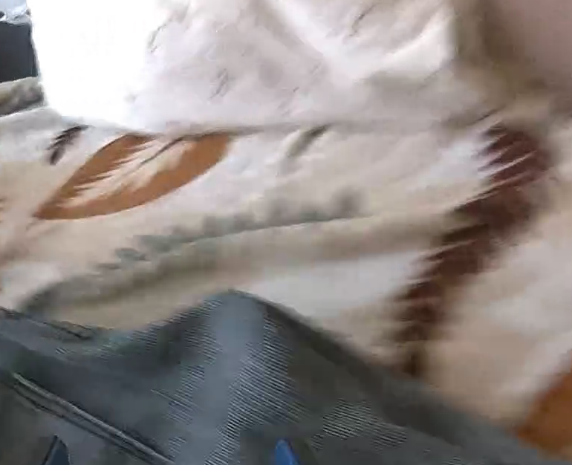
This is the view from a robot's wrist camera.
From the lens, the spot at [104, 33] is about 12.4 inches away.
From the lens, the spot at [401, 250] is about 9.3 inches away.
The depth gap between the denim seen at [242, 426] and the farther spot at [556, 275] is 2.0 inches.
